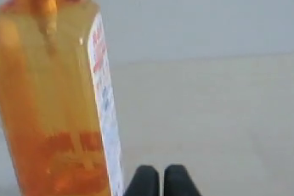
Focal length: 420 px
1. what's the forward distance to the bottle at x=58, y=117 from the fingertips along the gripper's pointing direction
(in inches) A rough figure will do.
7 in
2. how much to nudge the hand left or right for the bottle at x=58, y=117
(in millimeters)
75 mm left
